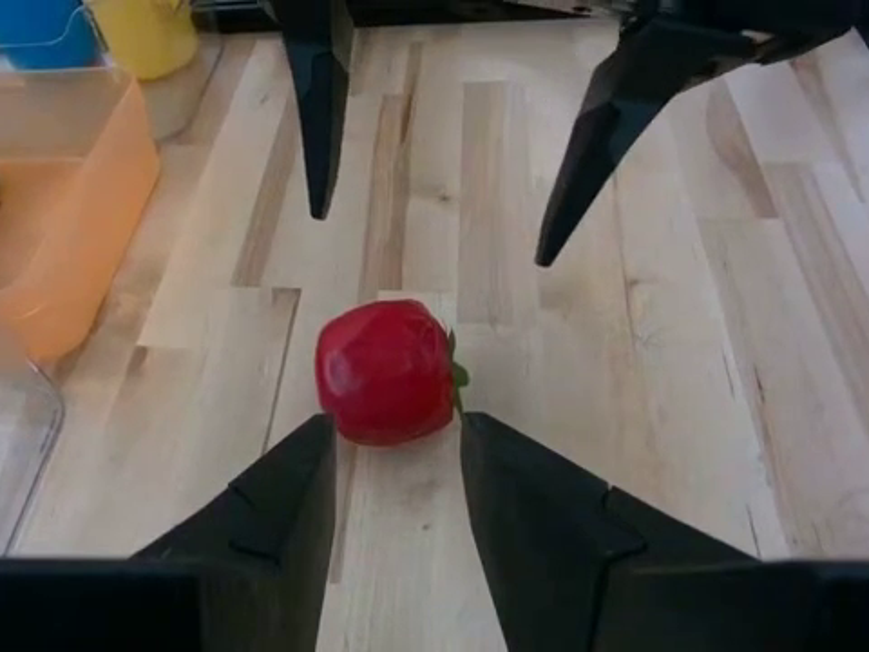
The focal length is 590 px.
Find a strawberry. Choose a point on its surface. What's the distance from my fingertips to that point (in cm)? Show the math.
Where the fingertips would meet: at (403, 433), depth ≈ 11.0 cm
Strawberry: at (386, 370), depth ≈ 23.2 cm
Forward = object depth - fingertip depth = 23.2 - 11.0 = 12.2 cm
Right of the fingertips ≈ 0.5 cm
Down from the fingertips ≈ -0.4 cm
Straight-line distance = √(forward² + right² + down²) = √(12.2² + 0.5² + (-0.4)²) = 12.2 cm
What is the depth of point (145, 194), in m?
0.39
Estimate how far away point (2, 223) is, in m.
0.40
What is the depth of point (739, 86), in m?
0.40
